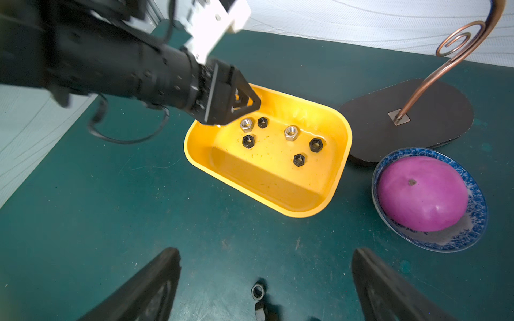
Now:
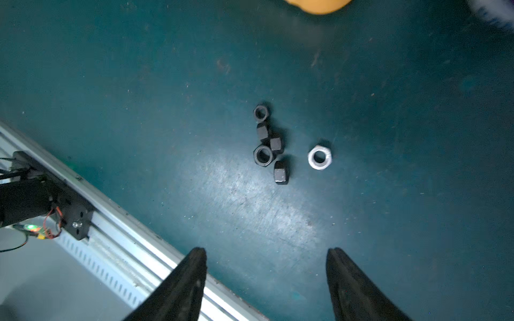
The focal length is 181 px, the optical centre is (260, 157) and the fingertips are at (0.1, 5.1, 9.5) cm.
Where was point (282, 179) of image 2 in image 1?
out of view
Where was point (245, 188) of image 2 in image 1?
out of view
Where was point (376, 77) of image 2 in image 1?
[343, 259]
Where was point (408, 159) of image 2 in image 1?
out of view
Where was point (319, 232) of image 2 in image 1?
out of view
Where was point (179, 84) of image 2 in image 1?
[186, 260]
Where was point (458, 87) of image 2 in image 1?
[401, 269]
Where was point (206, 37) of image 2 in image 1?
[215, 221]
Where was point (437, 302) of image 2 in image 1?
out of view
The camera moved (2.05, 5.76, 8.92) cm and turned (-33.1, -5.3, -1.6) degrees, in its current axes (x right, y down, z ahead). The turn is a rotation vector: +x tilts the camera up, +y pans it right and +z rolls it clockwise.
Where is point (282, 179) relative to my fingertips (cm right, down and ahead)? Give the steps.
In image 1: out of view, so can't triangulate
Estimated depth ≈ 20.6 cm
Right of the camera = (x − centre x) × depth / focal length = (282 − 260) × 20.6 / 181 = 2.5 cm
Down from the camera = (y − centre y) × depth / focal length = (179 − 157) × 20.6 / 181 = 2.5 cm
Offset = (right, down, depth) − fingertips = (2.5, 2.5, 20.6) − (0.1, 5.1, 9.5) = (2.4, -2.6, 11.1) cm
Would closing now pinch that exact spot? no
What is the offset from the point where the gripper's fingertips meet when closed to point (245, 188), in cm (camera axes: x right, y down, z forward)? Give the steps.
In image 1: out of view, so can't triangulate
Estimated depth ≈ 23.5 cm
Right of the camera ≈ -2.0 cm
Down from the camera ≈ 3.8 cm
Offset = (right, down, depth) − fingertips = (-2.0, 3.8, 23.5) − (0.1, 5.1, 9.5) = (-2.1, -1.3, 14.0) cm
Would closing now pinch that exact spot? no
